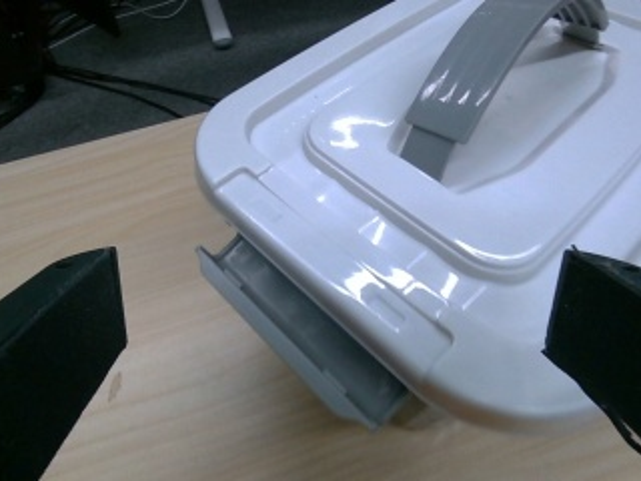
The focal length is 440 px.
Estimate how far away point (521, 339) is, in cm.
12.4
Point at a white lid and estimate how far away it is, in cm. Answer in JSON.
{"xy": [473, 201], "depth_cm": 15.1}
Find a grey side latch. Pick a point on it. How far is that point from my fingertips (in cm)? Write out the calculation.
Where the fingertips would meet: pixel (333, 269), depth ≈ 11.4 cm
Grey side latch: pixel (303, 335), depth ≈ 14.7 cm
Forward = object depth - fingertip depth = 14.7 - 11.4 = 3.3 cm
Right of the fingertips ≈ -0.7 cm
Down from the fingertips ≈ 2.5 cm
Distance = √(forward² + right² + down²) = √(3.3² + (-0.7)² + 2.5²) = 4.2 cm
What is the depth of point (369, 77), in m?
0.20
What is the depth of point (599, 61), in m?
0.20
